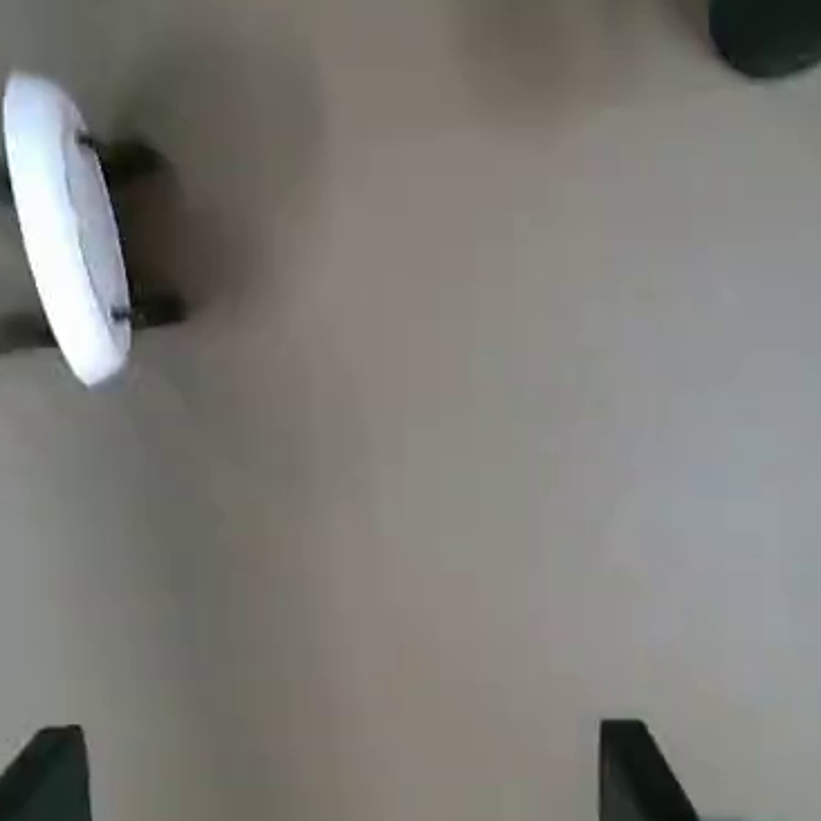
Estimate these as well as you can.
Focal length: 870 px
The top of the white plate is 18.1 cm above the tabletop.
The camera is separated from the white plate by 44.8 cm.
